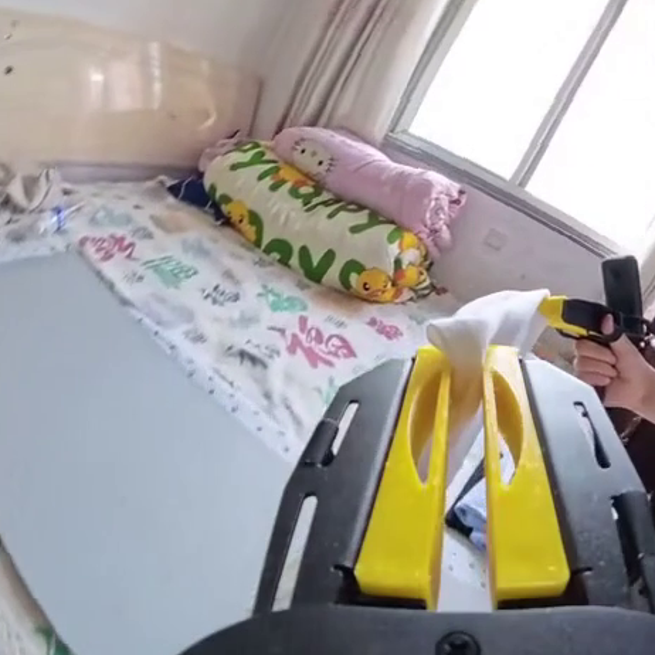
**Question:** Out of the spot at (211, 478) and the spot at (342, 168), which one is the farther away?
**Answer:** spot at (342, 168)

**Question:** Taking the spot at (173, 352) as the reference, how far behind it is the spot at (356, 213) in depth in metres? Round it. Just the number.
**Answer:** 0.8

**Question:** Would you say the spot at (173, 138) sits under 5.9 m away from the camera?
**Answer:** yes

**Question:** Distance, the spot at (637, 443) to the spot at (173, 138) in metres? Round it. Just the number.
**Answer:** 3.4

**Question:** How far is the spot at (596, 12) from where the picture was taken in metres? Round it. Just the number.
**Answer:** 1.9

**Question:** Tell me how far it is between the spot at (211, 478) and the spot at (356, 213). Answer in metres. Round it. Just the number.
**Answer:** 1.6

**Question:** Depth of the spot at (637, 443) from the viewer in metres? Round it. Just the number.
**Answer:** 1.4

